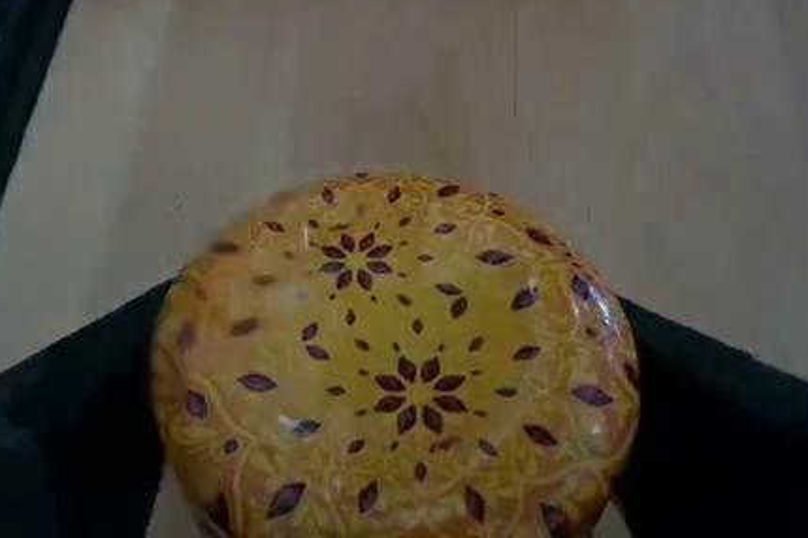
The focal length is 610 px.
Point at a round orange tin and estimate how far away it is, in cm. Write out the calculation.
Position in the image: (394, 354)
Edge pixels: (151, 355), (637, 355)
Size in the image = 637 - 151 = 486 px
Real size: about 5.8 cm
Distance from the camera = focal length * real size / size in the image = 610 * 5.8 / 486 = 7.3 cm
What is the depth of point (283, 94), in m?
0.176
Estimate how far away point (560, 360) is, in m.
0.069
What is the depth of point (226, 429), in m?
0.067
